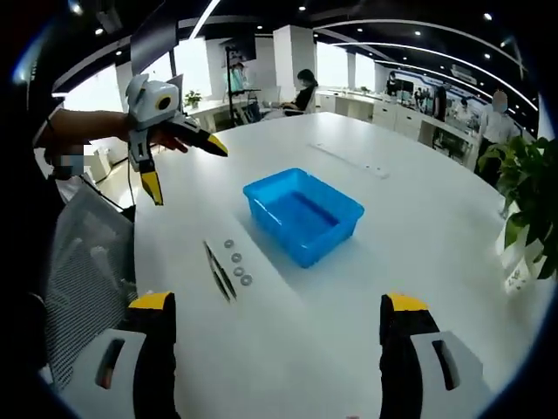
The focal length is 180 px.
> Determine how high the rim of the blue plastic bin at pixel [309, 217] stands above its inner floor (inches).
2.0
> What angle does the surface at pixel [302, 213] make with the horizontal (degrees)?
0
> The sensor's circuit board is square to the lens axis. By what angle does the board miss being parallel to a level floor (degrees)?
50
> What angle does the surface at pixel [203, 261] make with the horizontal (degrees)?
0
